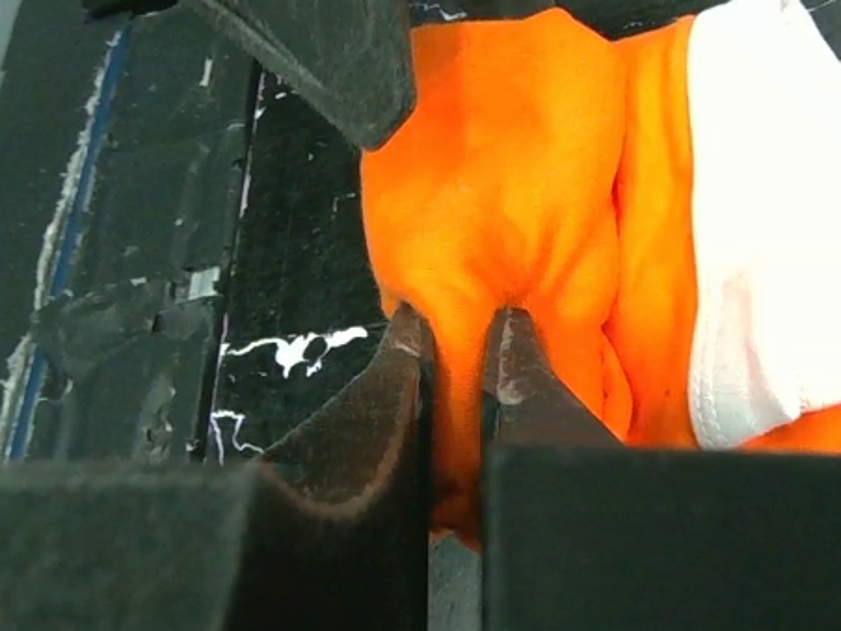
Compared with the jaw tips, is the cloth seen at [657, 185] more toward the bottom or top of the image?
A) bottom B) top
B)
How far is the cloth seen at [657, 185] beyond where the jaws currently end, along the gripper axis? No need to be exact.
1 inch
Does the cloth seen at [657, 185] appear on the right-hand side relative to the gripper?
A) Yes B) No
A)
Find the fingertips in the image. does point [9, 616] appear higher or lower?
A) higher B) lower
B)
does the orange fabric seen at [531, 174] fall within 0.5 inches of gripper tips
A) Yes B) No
B)
